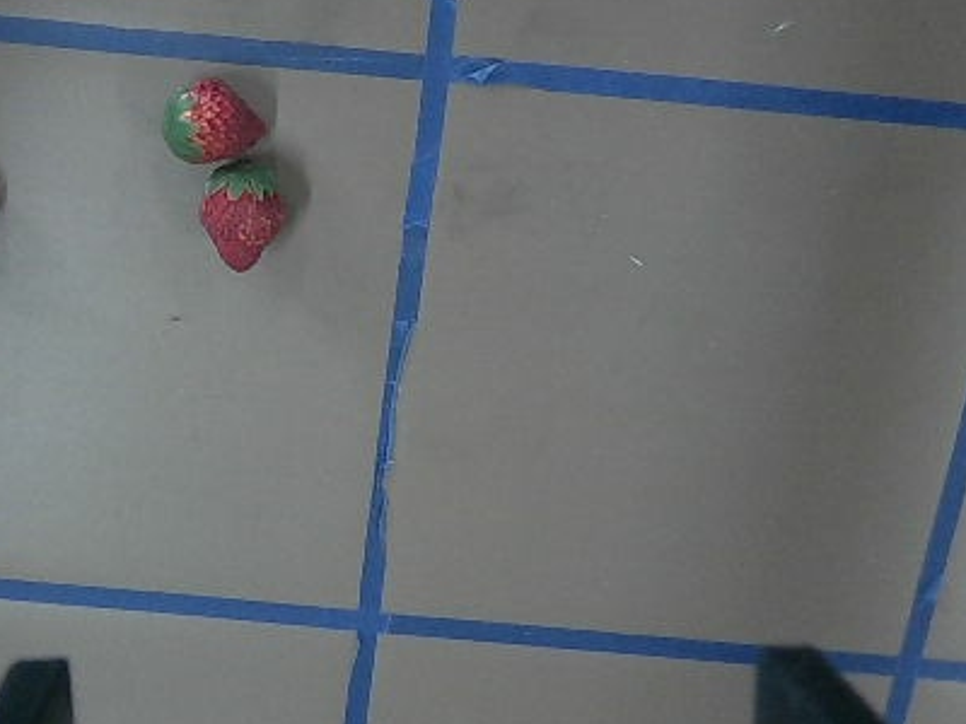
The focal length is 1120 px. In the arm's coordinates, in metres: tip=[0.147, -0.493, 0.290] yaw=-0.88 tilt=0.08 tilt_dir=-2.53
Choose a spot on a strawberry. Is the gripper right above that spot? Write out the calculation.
Strawberry: pixel (208, 121)
Going straight down, the gripper lands at: (364, 283)
Offset right in the image ≈ -0.056 m
Offset up in the image ≈ 0.067 m
Image right, in the arm's axes = (cos(yaw), sin(yaw)) = (cos(-0.88), sin(-0.88)) = (0.637, -0.771)
Image up, in the arm's axes = (-sin(yaw), cos(yaw)) = (0.771, 0.637)
Move = offset right × image right + offset up × image up = -0.056 × (0.637, -0.771) + 0.067 × (0.771, 0.637) = (0.016, 0.086) m
Goal = tip + move = (0.147, -0.493) + (0.016, 0.086) = (0.163, -0.407) m
Length of the move = √(0.016² + 0.086²) = 0.087 m
Lined up (within 0.02 m)? 0.087 ≥ 0.02, so no
